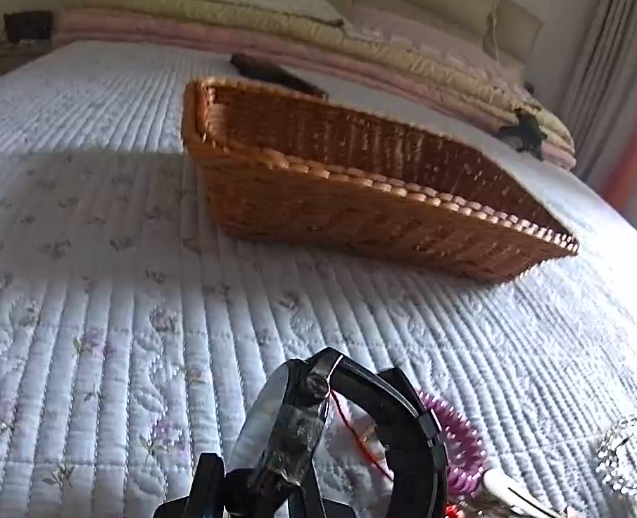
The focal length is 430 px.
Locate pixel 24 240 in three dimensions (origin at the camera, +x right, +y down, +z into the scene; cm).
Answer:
(-15.6, -1.8, 19.7)

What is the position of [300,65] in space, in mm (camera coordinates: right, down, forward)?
(-33, -528, 1099)

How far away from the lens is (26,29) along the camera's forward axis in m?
1.334

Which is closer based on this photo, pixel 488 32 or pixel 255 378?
pixel 255 378

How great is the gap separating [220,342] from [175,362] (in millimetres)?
23

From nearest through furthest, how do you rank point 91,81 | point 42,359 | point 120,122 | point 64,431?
1. point 64,431
2. point 42,359
3. point 120,122
4. point 91,81

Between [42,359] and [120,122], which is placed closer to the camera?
[42,359]

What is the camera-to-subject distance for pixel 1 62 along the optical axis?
1168mm

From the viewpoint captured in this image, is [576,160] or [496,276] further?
[576,160]

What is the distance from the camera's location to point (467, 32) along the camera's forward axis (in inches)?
66.93

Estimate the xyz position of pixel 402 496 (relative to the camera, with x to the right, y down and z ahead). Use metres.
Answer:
(0.028, 0.072, 0.119)

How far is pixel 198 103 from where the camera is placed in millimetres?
253

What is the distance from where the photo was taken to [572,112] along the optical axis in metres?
2.007

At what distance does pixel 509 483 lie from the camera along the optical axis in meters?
0.154

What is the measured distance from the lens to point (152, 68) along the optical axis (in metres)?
0.653

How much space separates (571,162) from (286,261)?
162.1 centimetres

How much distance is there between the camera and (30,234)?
0.662 ft

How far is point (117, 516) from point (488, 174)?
15.76 inches

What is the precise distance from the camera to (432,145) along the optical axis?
0.409 metres

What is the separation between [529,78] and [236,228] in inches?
92.71

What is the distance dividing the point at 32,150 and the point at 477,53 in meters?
1.509

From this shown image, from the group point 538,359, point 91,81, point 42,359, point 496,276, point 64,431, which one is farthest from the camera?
point 91,81

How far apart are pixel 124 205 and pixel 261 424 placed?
19.4 centimetres
